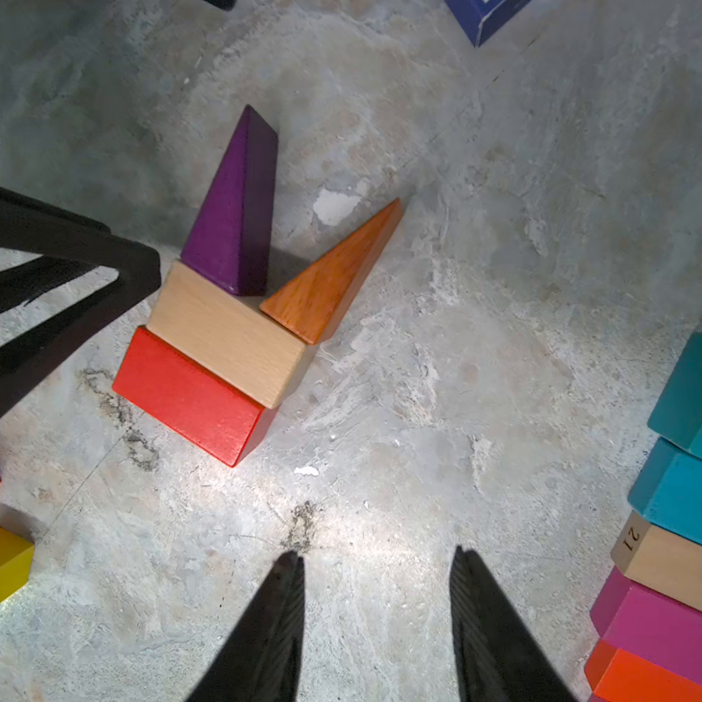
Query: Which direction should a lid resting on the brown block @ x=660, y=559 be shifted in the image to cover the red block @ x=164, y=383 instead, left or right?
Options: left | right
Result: left
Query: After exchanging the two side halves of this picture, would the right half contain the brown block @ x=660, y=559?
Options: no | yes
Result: no
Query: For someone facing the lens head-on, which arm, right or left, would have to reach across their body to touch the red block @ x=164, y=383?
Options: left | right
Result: left
